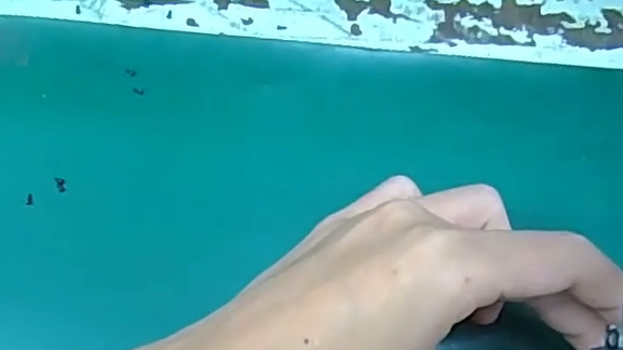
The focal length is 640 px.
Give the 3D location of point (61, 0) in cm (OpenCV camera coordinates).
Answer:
(-11.5, -8.0, 28.5)

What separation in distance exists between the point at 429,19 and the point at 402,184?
0.301ft

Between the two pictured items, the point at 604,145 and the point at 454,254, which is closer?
the point at 454,254

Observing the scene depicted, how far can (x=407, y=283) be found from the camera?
179 millimetres

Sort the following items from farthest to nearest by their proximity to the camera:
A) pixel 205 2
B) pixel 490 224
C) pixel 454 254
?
pixel 205 2, pixel 490 224, pixel 454 254

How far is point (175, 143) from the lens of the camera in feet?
0.85

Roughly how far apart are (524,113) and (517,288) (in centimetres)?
11.8

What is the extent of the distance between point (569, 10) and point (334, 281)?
0.19m

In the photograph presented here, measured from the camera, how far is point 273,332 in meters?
0.18

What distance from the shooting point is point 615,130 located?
278 millimetres

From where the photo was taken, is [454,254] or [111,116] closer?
[454,254]

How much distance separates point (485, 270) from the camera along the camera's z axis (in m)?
0.18

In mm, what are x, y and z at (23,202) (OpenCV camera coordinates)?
(-114, 11, 246)

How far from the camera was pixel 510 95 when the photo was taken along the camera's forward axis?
28.4cm

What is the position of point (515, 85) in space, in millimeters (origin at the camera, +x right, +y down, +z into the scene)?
(89, -39, 286)

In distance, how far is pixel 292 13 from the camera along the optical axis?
0.29 m

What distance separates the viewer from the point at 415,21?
294 millimetres

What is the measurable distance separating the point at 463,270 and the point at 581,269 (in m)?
0.04

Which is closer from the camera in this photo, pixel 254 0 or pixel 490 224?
pixel 490 224

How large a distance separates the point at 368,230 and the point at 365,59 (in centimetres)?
10.9

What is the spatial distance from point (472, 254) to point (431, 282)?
14 millimetres

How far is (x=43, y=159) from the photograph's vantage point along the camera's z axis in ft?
0.83

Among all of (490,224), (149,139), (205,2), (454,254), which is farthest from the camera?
(205,2)
